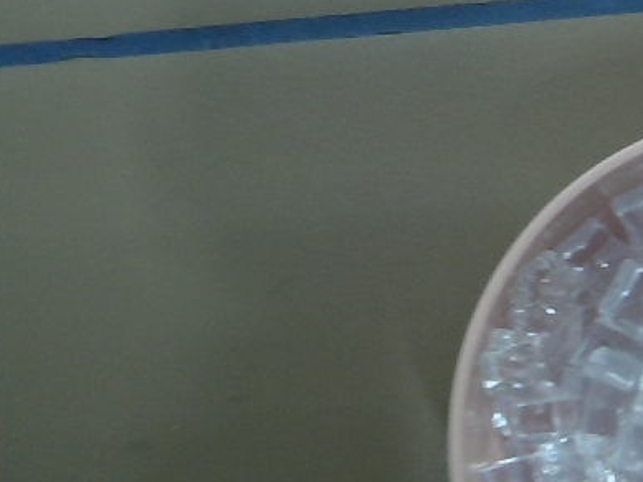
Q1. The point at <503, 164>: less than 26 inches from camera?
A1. yep

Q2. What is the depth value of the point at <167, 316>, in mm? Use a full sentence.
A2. Measured from the camera, the point at <167, 316> is 331 millimeters away.

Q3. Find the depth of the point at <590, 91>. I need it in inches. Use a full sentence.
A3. From where the picture was taken, the point at <590, 91> is about 12.4 inches away.

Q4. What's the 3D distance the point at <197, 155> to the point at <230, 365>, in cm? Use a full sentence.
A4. Taking depth into account, the point at <197, 155> and the point at <230, 365> are 9.1 centimeters apart.

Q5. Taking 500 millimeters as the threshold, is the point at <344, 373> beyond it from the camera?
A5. nope

